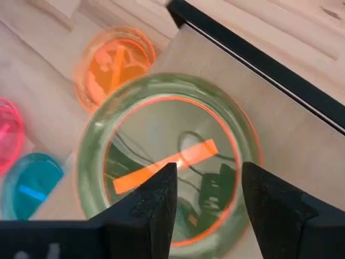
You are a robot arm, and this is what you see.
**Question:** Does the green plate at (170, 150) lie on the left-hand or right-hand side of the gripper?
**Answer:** left

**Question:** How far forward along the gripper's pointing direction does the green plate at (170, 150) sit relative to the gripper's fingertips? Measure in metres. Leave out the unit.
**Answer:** 0.081

